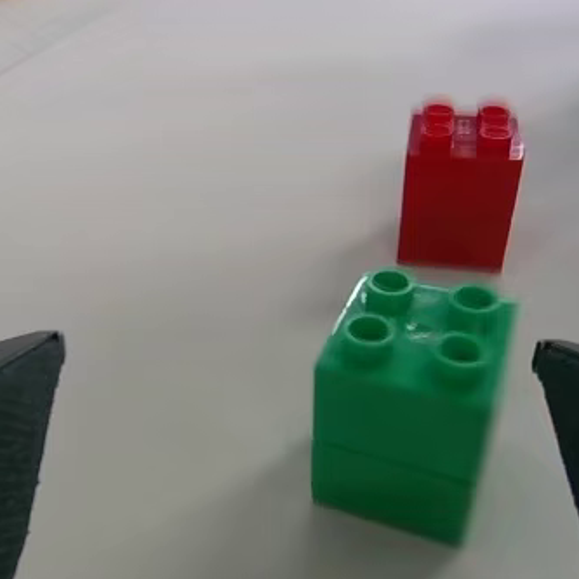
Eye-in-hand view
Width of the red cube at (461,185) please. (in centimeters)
For the red cube at (461,185), the width is 3.2 centimeters.
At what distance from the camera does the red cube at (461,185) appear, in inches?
The red cube at (461,185) has a depth from the camera of 7.8 inches.
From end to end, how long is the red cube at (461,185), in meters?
The overall length of the red cube at (461,185) works out to 0.050 meters.
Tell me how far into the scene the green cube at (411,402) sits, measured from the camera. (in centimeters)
Looking through the camera, the green cube at (411,402) is about 12.0 centimeters away.
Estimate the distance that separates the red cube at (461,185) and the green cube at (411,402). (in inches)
From the red cube at (461,185) to the green cube at (411,402) it is 3.9 inches.
